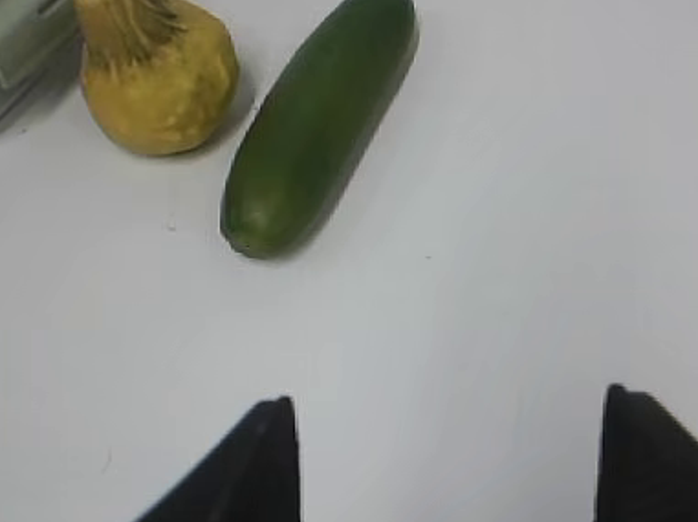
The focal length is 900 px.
(1) Hey, is the hand aimed at the cucumber at (317, 112) to within about 0.03 metres?
Solution: No
(2) fingertips to the cucumber at (317, 112), forward component along the gripper's axis only? (in metres)
Solution: 0.301 metres
